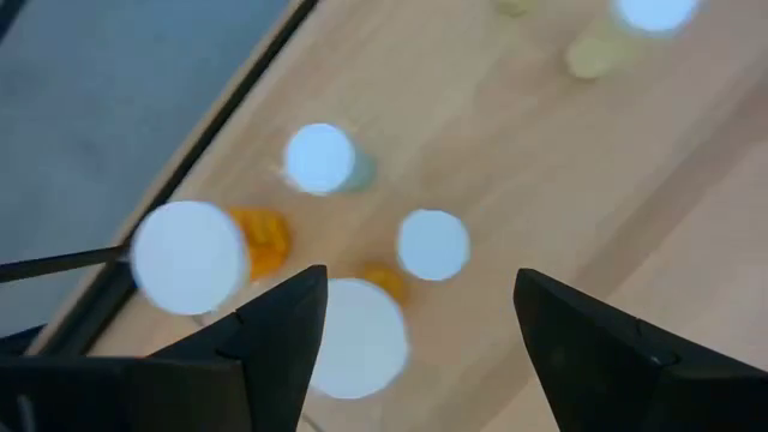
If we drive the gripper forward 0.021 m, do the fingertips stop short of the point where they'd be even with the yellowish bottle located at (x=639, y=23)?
yes
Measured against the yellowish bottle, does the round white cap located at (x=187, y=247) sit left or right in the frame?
left
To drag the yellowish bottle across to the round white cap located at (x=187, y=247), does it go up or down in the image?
down
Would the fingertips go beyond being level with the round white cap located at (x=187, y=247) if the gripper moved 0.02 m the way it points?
no
